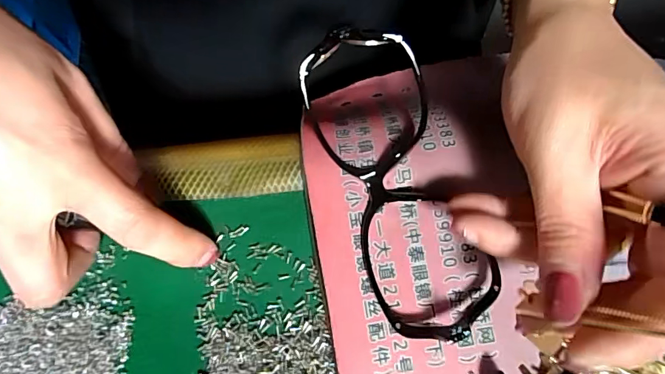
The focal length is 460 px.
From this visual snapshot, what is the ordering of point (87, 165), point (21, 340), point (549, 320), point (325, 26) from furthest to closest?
point (325, 26) > point (21, 340) > point (87, 165) > point (549, 320)

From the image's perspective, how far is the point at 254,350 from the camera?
0.21m

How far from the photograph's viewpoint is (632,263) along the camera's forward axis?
16.2cm

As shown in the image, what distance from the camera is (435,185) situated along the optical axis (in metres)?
0.22

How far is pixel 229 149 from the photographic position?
0.773 feet

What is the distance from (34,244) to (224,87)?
0.22 m

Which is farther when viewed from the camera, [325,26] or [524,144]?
[325,26]

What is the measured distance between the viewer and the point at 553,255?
0.16 meters

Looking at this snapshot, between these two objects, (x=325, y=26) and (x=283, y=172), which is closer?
(x=283, y=172)

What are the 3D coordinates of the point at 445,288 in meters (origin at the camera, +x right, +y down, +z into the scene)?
(0.054, 0.048, 0.216)

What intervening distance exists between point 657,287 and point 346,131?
0.486 ft

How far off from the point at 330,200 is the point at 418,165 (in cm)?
4.7

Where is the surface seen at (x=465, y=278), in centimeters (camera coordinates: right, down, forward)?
(6.4, 4.4, 21.6)

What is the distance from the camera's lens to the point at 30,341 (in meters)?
0.21

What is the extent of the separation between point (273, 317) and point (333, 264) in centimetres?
3.8

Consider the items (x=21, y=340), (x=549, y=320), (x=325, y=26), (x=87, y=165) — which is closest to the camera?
(x=549, y=320)

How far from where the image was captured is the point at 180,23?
0.34 metres

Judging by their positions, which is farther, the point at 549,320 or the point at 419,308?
the point at 419,308

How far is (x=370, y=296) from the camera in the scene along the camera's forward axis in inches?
8.41

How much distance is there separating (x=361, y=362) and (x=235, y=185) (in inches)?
4.07

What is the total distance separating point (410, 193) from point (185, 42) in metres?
0.22

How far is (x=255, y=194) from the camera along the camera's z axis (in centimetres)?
22.9

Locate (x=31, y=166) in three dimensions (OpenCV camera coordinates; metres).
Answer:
(-0.107, -0.007, 0.165)
